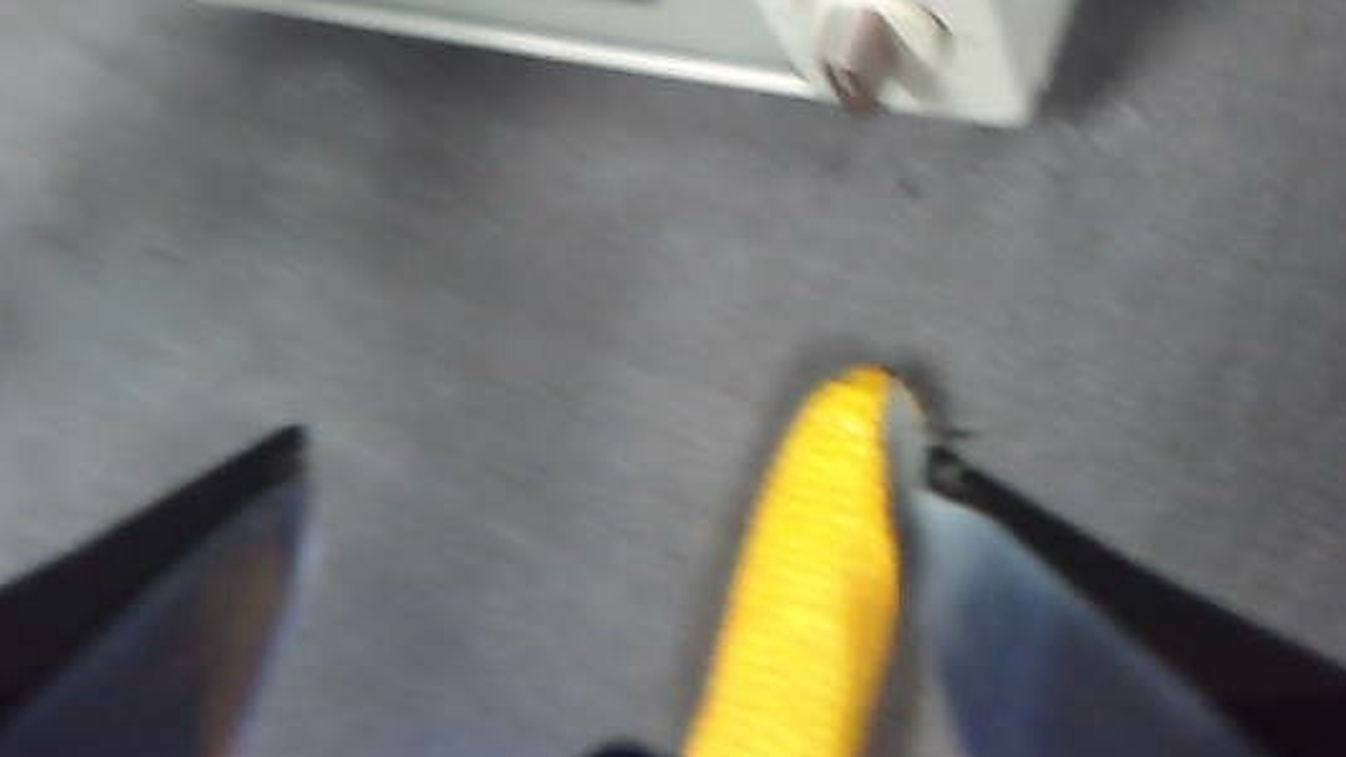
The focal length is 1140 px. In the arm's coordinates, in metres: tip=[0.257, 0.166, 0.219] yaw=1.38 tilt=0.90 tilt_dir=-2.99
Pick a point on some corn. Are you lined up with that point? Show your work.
Corn: pixel (801, 621)
Where the gripper would land if lowered straight down: (888, 647)
Offset right in the image ≈ -0.018 m
Offset up in the image ≈ 0.006 m
Image right, in the arm's axes = (cos(yaw), sin(yaw)) = (cos(1.38), sin(1.38)) = (0.190, 0.982)
Image up, in the arm's axes = (-sin(yaw), cos(yaw)) = (-0.982, 0.190)
Move = offset right · image right + offset up · image up = -0.018 · (0.190, 0.982) + 0.006 · (-0.982, 0.190) = (-0.009, -0.017) m
New position = tip + move = (0.257, 0.166) + (-0.009, -0.017) = (0.248, 0.149) m
Length of the move = √((-0.009)² + (-0.017)²) = 0.019 m
Lined up (within 0.02 m)? 0.019 < 0.02, so yes
